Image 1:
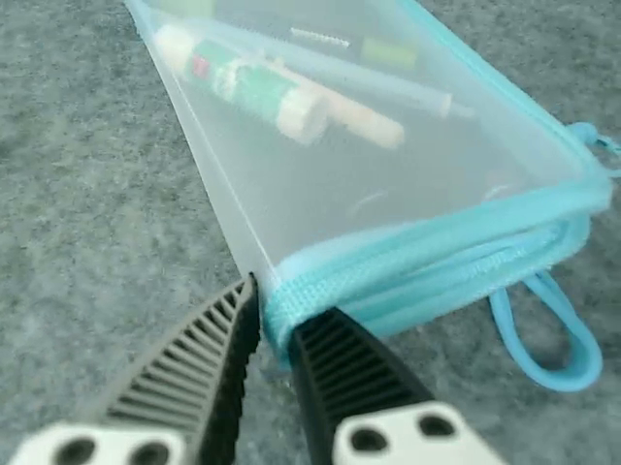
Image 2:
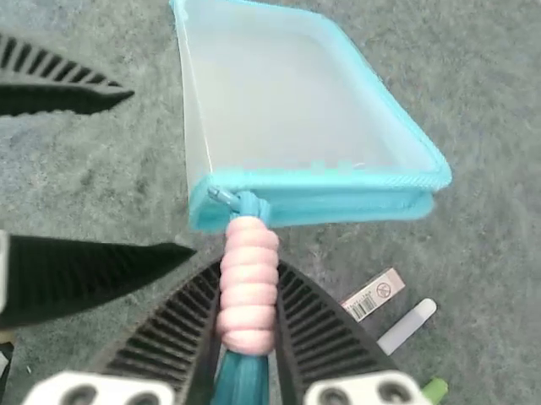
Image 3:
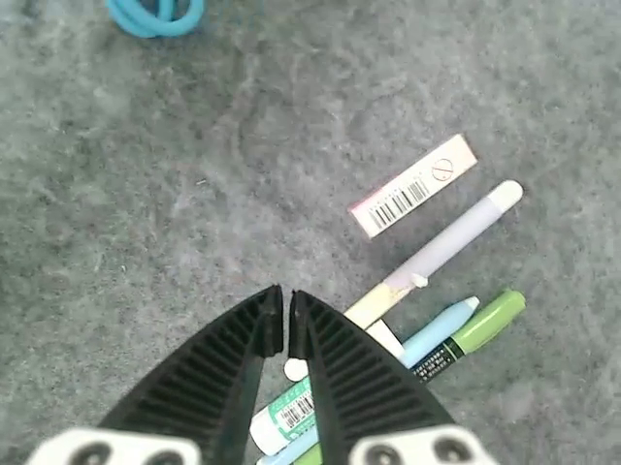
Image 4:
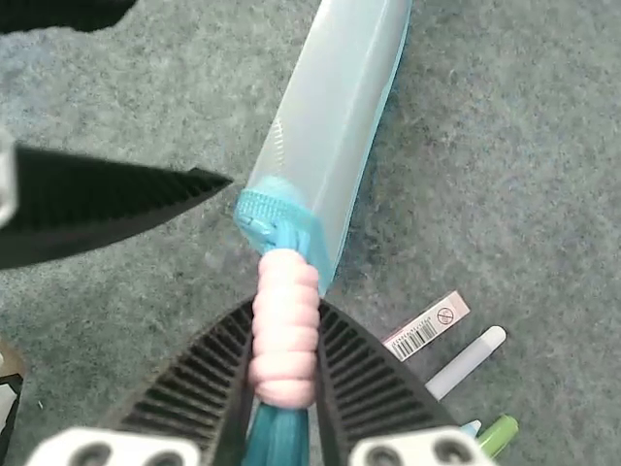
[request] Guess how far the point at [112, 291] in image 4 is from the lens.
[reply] Approximately 26.2 centimeters
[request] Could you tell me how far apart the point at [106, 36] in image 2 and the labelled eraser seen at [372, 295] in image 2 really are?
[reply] Approximately 27.7 centimeters
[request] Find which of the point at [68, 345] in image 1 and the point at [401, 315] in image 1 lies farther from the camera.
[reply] The point at [68, 345] in image 1
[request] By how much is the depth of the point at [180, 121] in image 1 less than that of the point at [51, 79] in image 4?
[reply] 9.7 centimeters
